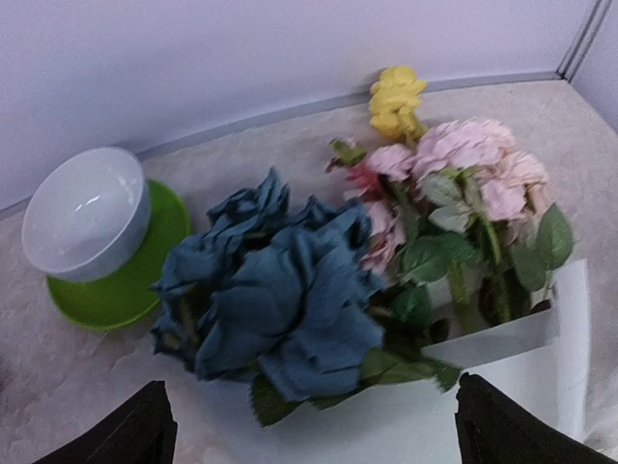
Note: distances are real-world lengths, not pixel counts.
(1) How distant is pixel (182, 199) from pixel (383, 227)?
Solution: 0.191 m
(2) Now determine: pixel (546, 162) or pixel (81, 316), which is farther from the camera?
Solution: pixel (546, 162)
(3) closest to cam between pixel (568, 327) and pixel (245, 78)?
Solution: pixel (568, 327)
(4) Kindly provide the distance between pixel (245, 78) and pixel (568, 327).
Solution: 0.366 m
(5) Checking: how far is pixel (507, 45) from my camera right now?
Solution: 0.424 m
